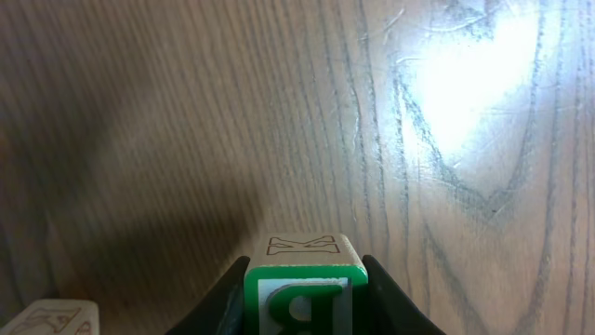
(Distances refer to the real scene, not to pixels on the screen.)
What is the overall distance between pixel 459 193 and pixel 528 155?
4.2cm

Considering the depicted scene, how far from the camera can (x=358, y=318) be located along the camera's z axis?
0.073 m

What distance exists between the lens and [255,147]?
147 mm

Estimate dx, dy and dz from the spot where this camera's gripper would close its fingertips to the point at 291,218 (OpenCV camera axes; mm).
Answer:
(-3, -8, 60)

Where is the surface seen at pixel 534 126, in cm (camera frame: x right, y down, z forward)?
(12.4, -2.2, 15.8)

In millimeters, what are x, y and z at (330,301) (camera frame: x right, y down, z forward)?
(7, 33, 73)

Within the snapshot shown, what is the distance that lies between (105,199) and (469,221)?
0.622 ft

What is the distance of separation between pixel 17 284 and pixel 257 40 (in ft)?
0.549

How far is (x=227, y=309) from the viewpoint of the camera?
0.216ft

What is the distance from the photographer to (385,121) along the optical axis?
0.150 metres

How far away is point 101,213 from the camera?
0.146 meters

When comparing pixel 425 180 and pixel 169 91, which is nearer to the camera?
pixel 169 91

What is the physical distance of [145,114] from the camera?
0.139 meters

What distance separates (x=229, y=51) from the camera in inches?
5.40

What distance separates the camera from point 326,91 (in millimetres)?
145

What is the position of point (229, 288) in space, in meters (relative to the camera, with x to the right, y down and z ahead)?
(-0.017, 0.029, 0.072)

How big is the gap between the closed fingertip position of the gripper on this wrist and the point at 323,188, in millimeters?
65

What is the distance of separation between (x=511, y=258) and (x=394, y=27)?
0.476 ft

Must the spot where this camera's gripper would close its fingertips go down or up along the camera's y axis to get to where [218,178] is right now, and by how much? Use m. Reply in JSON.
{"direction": "up", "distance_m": 0.029}

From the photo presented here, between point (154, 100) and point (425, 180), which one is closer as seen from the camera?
point (154, 100)

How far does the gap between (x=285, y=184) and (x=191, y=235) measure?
2.13 inches

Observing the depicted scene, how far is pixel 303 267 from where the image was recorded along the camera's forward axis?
0.072m

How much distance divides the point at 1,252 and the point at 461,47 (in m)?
0.244

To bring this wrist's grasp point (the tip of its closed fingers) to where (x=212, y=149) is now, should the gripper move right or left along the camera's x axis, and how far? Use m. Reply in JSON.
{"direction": "left", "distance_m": 0.041}
